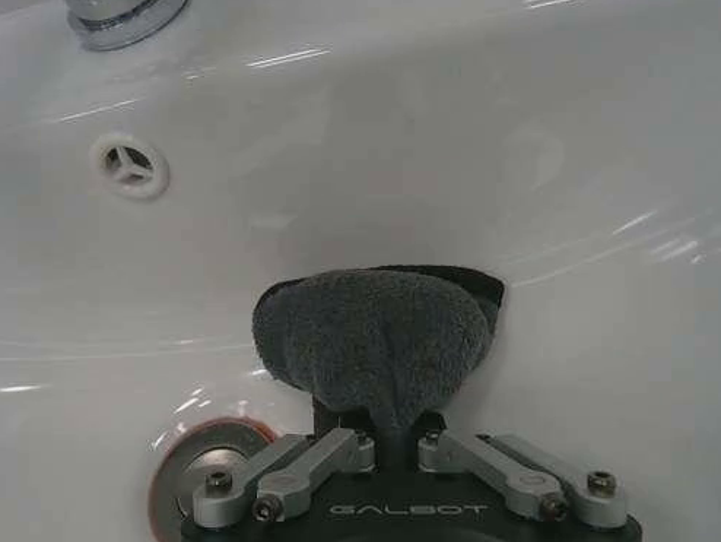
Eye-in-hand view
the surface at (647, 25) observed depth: 167 millimetres
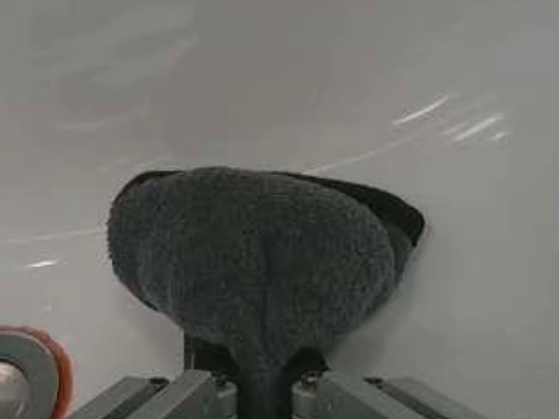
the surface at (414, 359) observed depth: 233 millimetres
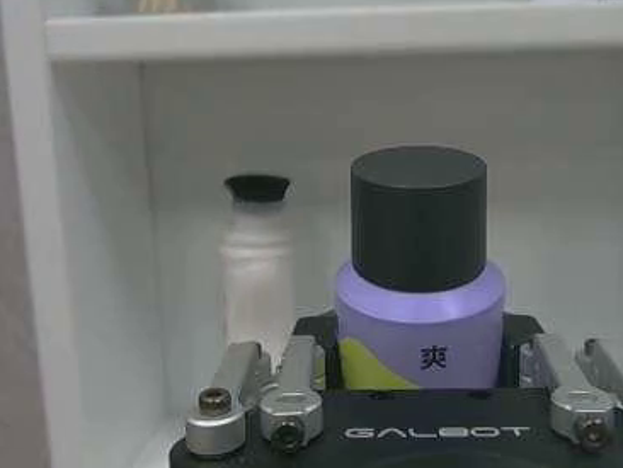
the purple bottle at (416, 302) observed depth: 173 millimetres
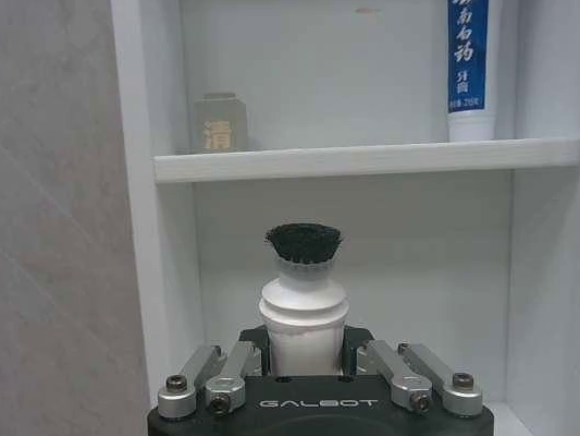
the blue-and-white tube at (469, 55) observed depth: 317 millimetres
